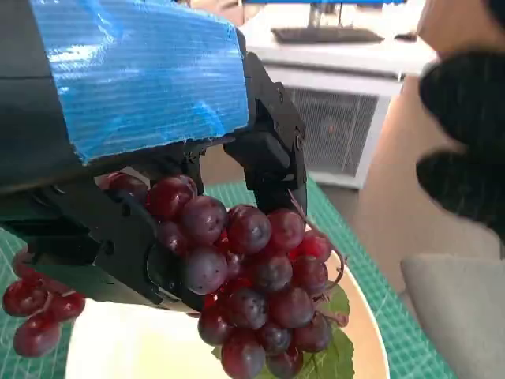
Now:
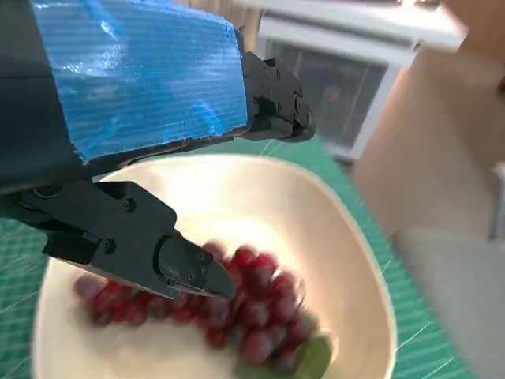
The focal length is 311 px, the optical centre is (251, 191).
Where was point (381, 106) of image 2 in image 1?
[378, 133]
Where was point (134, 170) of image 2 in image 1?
hidden
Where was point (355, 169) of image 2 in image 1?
[360, 195]
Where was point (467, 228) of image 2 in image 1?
[480, 246]
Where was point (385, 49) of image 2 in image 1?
[374, 82]
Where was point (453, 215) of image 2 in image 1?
[463, 233]
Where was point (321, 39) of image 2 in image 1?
[313, 79]
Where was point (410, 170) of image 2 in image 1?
[415, 192]
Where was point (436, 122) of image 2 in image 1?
[436, 142]
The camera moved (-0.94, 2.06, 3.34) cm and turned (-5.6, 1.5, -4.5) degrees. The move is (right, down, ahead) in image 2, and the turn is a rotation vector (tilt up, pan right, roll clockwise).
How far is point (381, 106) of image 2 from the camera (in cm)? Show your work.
Same point in image 1: (378, 133)
Lens distortion: small
Without the rotation = (378, 133) rotated by (5.6, -1.5, 4.5) degrees = (377, 112)
Parallax in y = 112 - 106 = 6 px, too small to triangulate
Depth by eye ≈ 154.8 cm
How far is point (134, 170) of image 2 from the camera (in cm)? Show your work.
Same point in image 1: hidden, so can't triangulate
Depth by eye ≈ 27.3 cm
